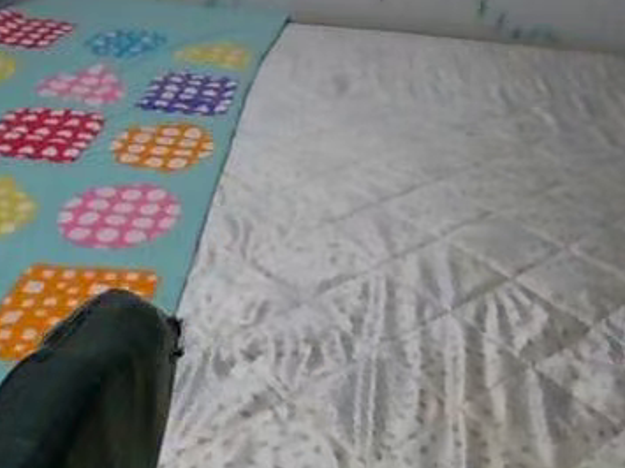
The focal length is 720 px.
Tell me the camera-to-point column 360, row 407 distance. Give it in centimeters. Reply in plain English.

The depth is 56.5 cm.

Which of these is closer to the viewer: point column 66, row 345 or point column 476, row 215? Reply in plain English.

Point column 66, row 345 is in front.

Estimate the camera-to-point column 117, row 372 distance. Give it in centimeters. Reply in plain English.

Depth: 7.7 cm.

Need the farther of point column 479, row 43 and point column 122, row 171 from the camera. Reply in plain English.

It's point column 479, row 43.

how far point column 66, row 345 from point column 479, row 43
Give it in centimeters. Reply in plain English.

Estimated: 138.3 cm.

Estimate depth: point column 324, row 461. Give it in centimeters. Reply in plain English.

51.7 cm.

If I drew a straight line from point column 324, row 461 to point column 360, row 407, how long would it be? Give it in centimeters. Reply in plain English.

It's about 6.3 cm.

